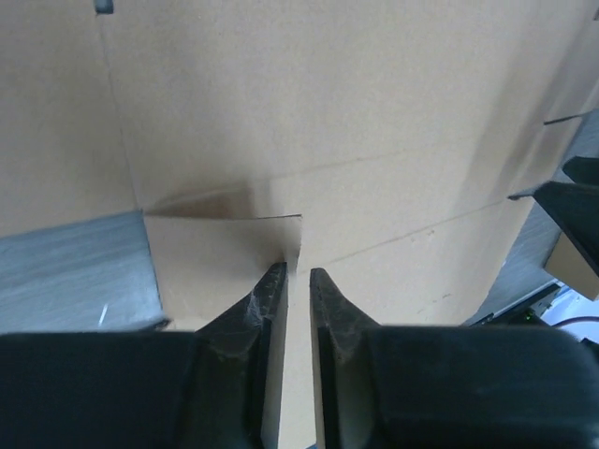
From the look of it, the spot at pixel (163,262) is 14.5 centimetres from the camera.
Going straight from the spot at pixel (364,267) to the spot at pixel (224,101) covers 14.0 centimetres.
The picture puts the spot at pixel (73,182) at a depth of 11.3 centimetres.
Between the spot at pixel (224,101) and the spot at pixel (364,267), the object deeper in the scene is the spot at pixel (364,267).
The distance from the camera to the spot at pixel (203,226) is 14.4 centimetres.
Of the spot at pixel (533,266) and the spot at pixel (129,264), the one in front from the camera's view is the spot at pixel (129,264).
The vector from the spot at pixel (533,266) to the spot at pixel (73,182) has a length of 47.1 centimetres.
